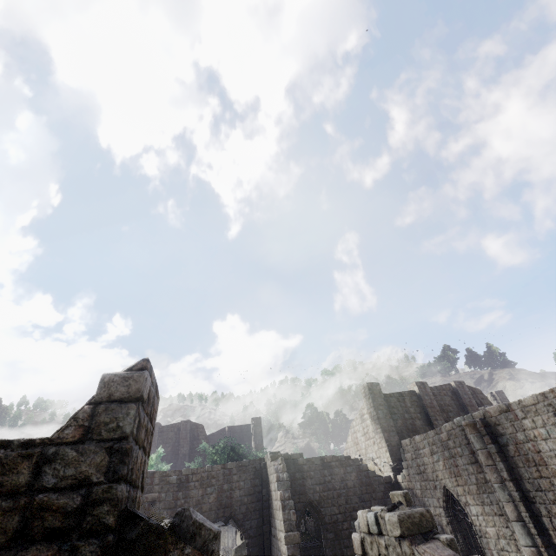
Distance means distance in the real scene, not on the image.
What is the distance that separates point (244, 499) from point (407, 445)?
38.1 feet

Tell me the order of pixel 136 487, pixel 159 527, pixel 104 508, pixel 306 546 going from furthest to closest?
pixel 306 546 > pixel 136 487 > pixel 159 527 > pixel 104 508

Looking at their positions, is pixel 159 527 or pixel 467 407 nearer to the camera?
pixel 159 527

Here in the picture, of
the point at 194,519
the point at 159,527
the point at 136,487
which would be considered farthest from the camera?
the point at 136,487

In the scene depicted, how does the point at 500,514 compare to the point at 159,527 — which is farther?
the point at 500,514

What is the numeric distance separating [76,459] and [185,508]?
1.25 metres

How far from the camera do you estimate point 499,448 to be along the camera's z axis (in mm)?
13102

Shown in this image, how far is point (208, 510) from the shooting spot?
17672 mm

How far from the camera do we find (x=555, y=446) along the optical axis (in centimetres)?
1106

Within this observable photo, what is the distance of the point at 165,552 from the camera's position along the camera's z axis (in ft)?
8.51

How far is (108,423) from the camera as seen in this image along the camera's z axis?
2.89m

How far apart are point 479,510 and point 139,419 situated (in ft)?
62.4

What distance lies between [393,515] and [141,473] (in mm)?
5209

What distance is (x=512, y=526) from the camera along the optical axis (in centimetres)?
1210

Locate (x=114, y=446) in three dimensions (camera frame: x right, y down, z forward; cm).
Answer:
(-164, 168, 278)

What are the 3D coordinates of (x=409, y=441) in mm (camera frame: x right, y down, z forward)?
(9025, 11229, 19062)

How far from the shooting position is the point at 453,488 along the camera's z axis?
1559cm

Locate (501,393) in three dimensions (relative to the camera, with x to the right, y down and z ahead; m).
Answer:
(26.45, 13.72, 32.88)

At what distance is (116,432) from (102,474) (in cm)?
36

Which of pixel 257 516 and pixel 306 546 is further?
pixel 306 546

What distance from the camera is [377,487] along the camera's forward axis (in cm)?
2011

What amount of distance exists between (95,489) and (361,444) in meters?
28.3

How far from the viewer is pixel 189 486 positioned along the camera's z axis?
59.9 ft
